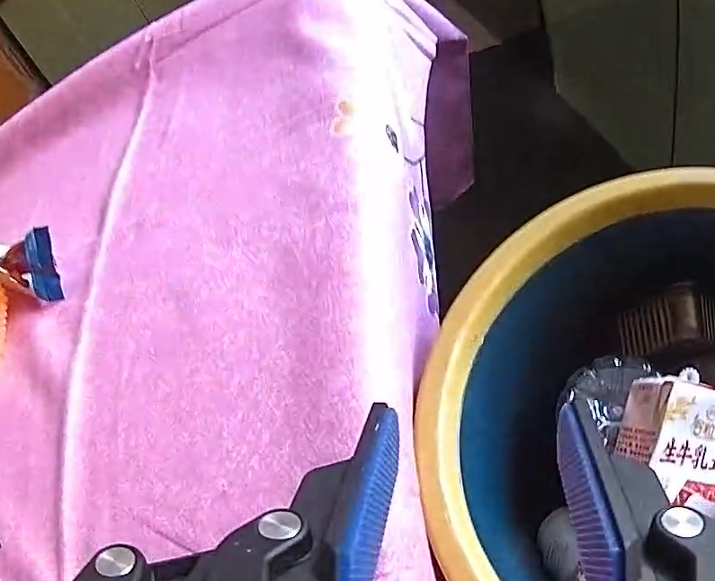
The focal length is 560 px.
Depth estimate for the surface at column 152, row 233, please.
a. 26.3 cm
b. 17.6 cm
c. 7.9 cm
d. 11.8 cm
a.

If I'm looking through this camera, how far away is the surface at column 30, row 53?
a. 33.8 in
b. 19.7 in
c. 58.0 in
c.

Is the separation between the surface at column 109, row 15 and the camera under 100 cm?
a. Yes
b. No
b.

